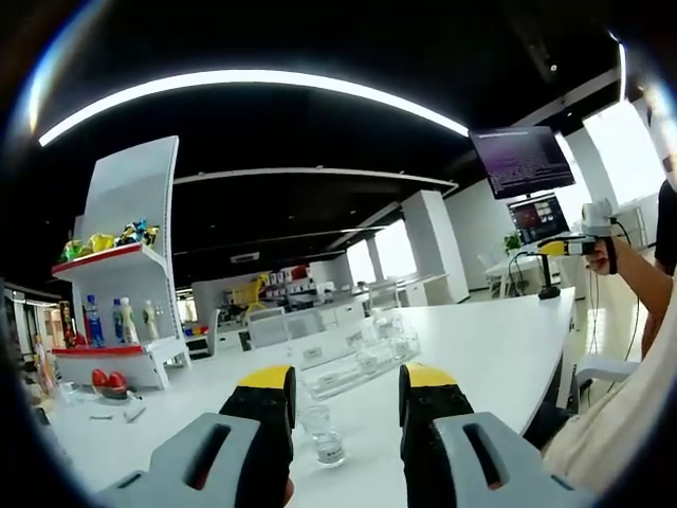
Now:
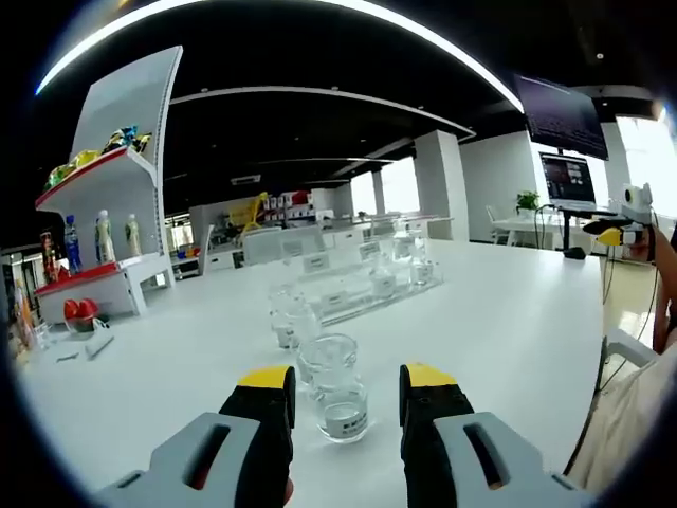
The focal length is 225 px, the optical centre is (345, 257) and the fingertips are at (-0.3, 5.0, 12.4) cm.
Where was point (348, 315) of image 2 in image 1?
[339, 390]
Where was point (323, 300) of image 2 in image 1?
[319, 381]
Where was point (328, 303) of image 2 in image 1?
[324, 383]
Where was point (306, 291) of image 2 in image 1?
[306, 376]
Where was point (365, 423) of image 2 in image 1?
[344, 453]
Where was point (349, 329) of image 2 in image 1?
[341, 400]
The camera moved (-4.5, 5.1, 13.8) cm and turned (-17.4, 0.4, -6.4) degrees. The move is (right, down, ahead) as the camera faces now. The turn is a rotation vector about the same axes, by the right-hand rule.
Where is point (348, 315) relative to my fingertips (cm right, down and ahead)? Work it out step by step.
Match in image 1: (339, 390)
Lens distortion: too large to triangulate
Depth: about 38.5 cm
Right of the camera: about 0.5 cm
Down from the camera: about 10.2 cm
From the fingertips = (right, down, depth) - fingertips = (0.5, 10.2, 38.5) - (-0.3, 5.0, 12.4) = (0.8, 5.2, 26.1) cm
If I closed now, would that point be between the fingertips? no
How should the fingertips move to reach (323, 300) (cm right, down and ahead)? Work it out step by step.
Match in image 1: (319, 381)
Lens distortion: too large to triangulate
Depth: about 36.8 cm
Right of the camera: about -3.8 cm
Down from the camera: about 7.0 cm
From the fingertips = (right, down, depth) - fingertips = (-3.8, 7.0, 36.8) - (-0.3, 5.0, 12.4) = (-3.5, 2.0, 24.4) cm
If I closed now, would that point be between the fingertips? no
